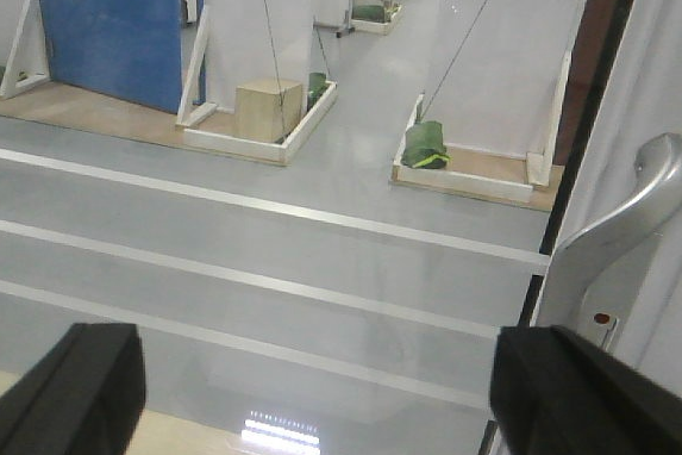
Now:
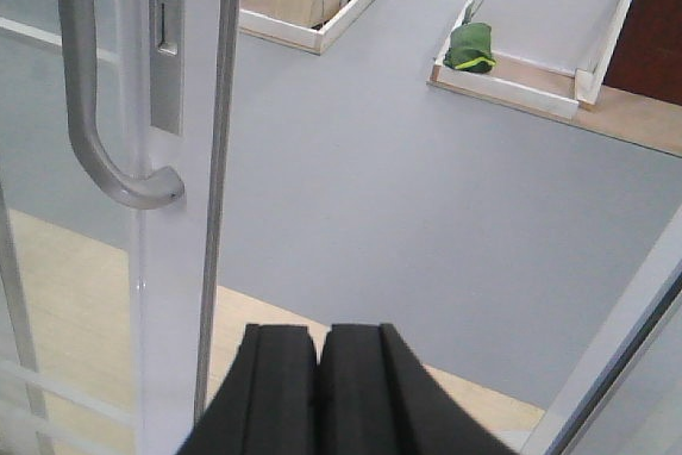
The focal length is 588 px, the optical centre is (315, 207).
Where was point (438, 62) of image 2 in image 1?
[396, 162]
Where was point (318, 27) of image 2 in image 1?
[280, 142]
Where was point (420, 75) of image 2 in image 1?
[382, 175]
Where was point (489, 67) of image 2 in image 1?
[444, 162]
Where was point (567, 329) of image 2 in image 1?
hidden
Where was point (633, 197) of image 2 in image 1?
hidden
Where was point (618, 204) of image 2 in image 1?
hidden
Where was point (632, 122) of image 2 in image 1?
hidden
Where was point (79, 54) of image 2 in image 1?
moved
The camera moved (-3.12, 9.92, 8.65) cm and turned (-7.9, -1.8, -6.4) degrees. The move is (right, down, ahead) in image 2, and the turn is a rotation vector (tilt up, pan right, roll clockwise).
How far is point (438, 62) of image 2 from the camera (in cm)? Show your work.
Match in image 1: (396, 162)
Lens distortion: small
With the camera's turn undone = (396, 162) rotated by (7.9, 1.8, 6.4) degrees = (426, 89)
Shift in y = 89 − 62 = 27 px
Pixels from centre = 89 − 207 = -118 px
Depth = (focal length × move down − pixels from centre × move ahead) / shift = (588 × 9.92 − (-118) × 8.65) / 27 = (5832.96 − (-1020.7)) / 27 = 6853.66 / 27 = 253.8 cm
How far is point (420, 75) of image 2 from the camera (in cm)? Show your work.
Match in image 1: (382, 175)
Lens distortion: small
With the camera's turn undone = (382, 175) rotated by (7.9, 1.8, 6.4) degrees = (410, 101)
Shift in y = 101 − 75 = 26 px
Pixels from centre = 101 − 207 = -106 px
Depth = (focal length × move down − pixels from centre × move ahead) / shift = (588 × 9.92 − (-106) × 8.65) / 26 = (5832.96 − (-916.9)) / 26 = 6749.86 / 26 = 259.6 cm
